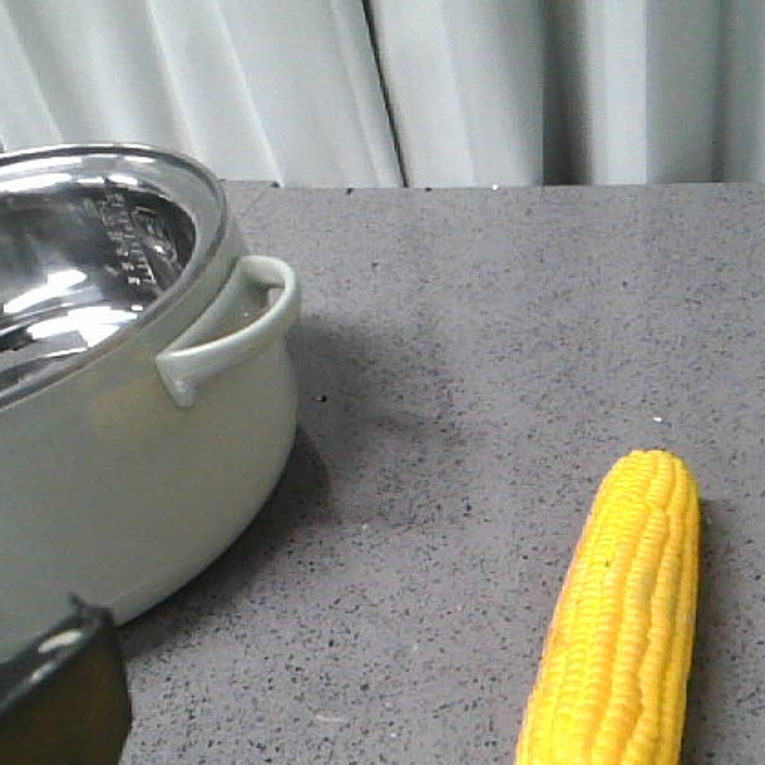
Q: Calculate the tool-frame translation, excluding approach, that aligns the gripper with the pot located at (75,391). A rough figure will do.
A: It's 5 inches left and 1 inch down in the gripper's frame.
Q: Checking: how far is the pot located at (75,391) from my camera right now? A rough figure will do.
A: Maybe 12 inches.
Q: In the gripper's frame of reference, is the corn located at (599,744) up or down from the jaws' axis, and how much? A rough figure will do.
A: It's 4 inches down.
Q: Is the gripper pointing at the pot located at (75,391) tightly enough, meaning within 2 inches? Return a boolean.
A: false
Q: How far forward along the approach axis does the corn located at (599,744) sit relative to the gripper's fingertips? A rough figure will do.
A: 4 inches.
